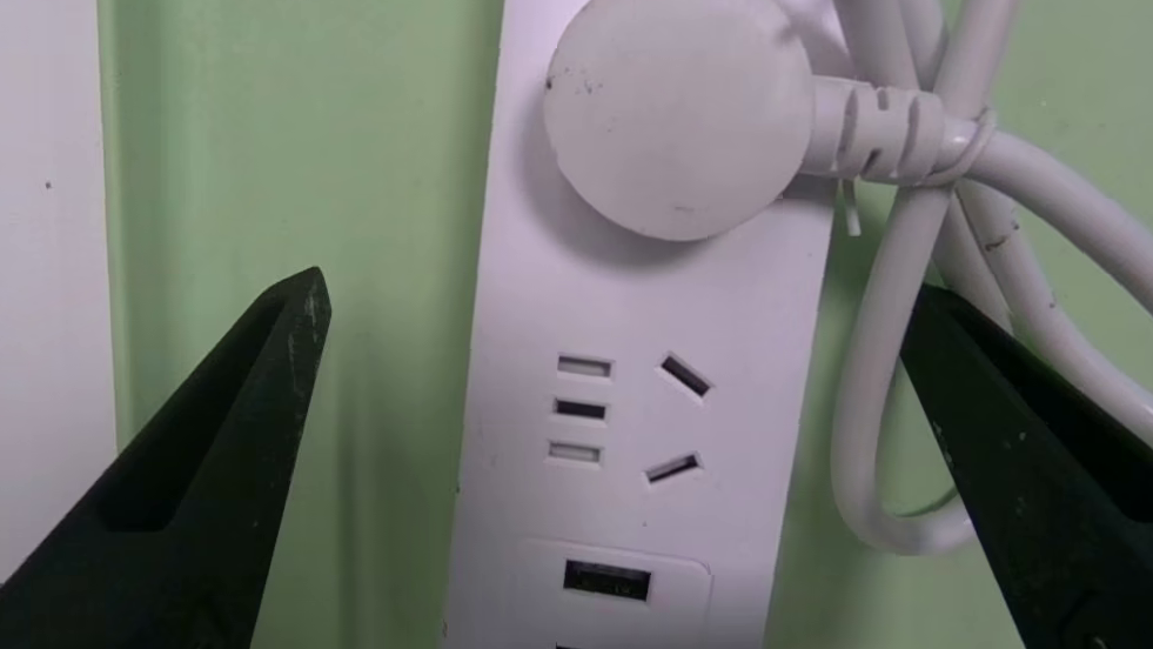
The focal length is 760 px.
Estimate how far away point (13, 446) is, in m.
0.155
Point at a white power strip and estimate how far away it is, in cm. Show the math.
Position in the image: (643, 334)
Opposite edges: (476, 299), (813, 332)
Size in pixels = √((813 - 476)² + (332 - 299)²) = 339 px
Real size ≈ 4.7 cm
Depth = focal length × real size / size in pixels = 760 × 4.7 / 339 = 10.5 cm
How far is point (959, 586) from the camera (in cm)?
13.7
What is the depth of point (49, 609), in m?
0.065
